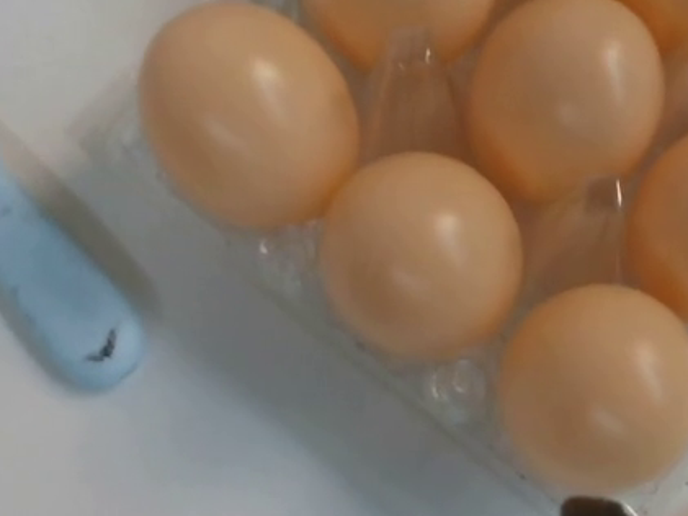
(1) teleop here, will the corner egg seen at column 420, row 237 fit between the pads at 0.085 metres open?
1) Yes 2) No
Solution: 1
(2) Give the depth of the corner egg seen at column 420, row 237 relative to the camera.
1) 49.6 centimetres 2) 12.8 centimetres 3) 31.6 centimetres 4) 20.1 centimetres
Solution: 4
